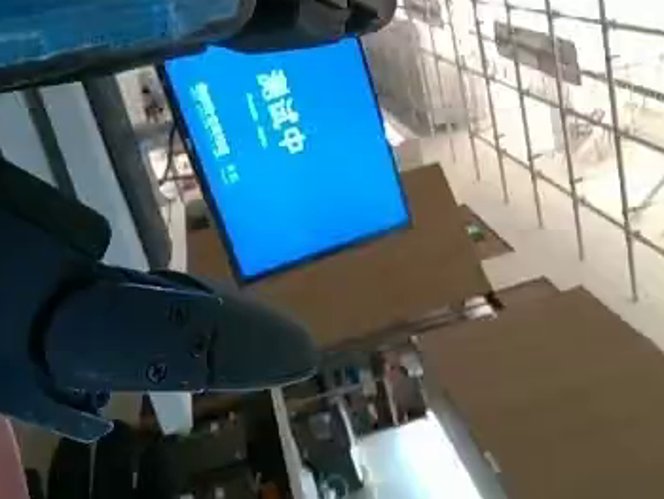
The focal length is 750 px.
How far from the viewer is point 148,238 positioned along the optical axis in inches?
48.79

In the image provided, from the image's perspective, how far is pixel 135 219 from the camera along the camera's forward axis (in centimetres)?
121.3

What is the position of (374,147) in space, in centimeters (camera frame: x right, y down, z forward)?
(7.6, -18.7, 135.5)

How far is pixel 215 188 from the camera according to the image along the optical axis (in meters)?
1.29

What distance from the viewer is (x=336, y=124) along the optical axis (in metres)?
1.32

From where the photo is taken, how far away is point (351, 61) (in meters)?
1.30

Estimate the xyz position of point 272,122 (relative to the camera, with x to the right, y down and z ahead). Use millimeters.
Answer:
(-105, -223, 1286)

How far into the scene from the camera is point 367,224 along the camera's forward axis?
1396mm

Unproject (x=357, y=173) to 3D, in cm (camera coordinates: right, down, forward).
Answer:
(4.5, -14.0, 136.1)

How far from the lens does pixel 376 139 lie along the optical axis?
1.35 meters

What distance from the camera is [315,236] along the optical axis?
137.2cm

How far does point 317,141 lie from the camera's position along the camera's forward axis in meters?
1.32
